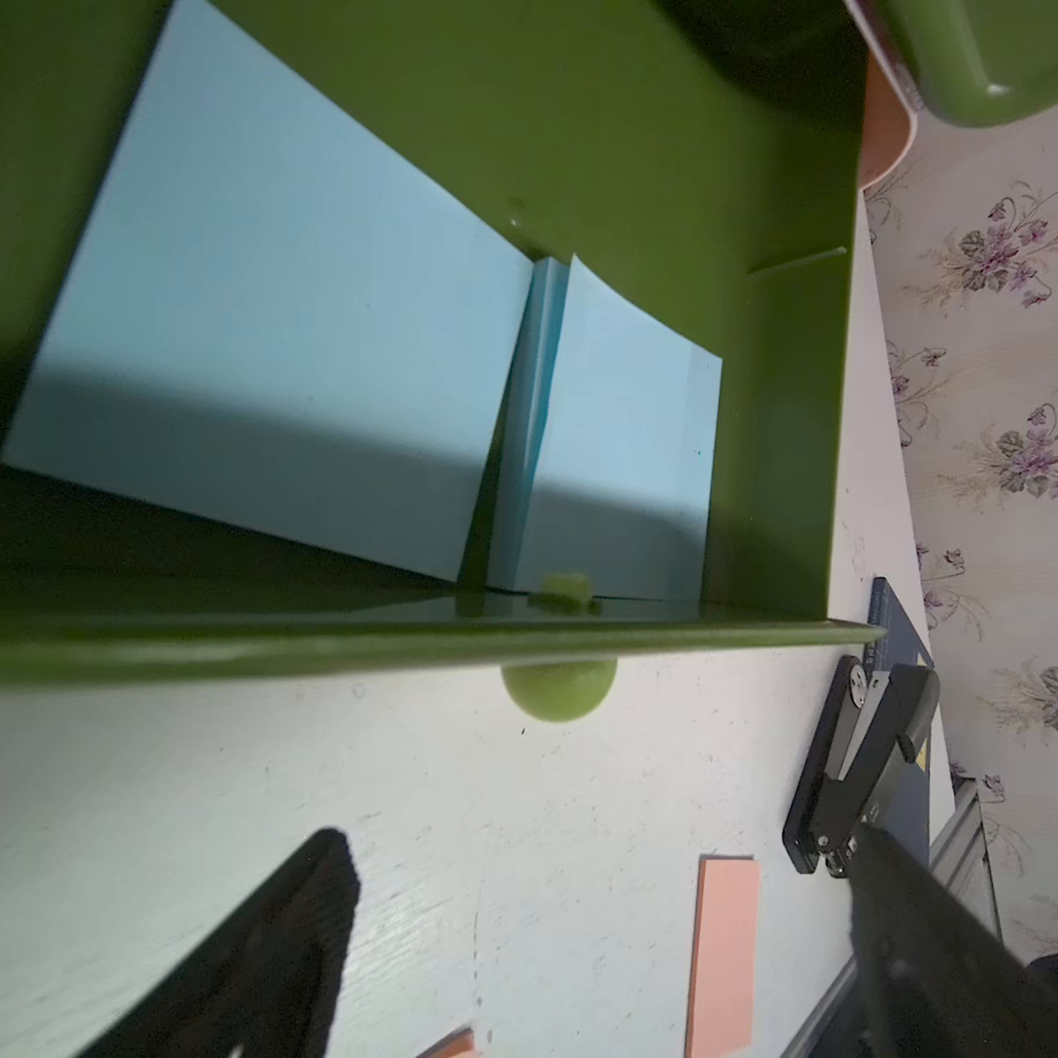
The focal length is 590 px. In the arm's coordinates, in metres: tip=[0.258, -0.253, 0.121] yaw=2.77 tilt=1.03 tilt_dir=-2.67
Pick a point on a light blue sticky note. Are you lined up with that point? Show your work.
Light blue sticky note: pixel (271, 368)
Spot straight below the gripper: (323, 777)
Offset right in the picture ≈ -0.045 m
Offset up in the picture ≈ 0.079 m
Picture right, in the arm's axes = (cos(yaw), sin(yaw)) = (cos(2.77), sin(2.77)) = (-0.932, 0.363)
Picture up, in the arm's axes = (-sin(yaw), cos(yaw)) = (-0.363, -0.932)
Move = offset right × picture right + offset up × picture up = -0.045 × (-0.932, 0.363) + 0.079 × (-0.363, -0.932) = (0.013, -0.090) m
Target = tip + move = (0.258, -0.253) + (0.013, -0.090) = (0.271, -0.343) m
Length of the move = √(0.013² + (-0.090)²) = 0.091 m
Lined up (within 0.02 m)? 0.091 ≥ 0.02, so no
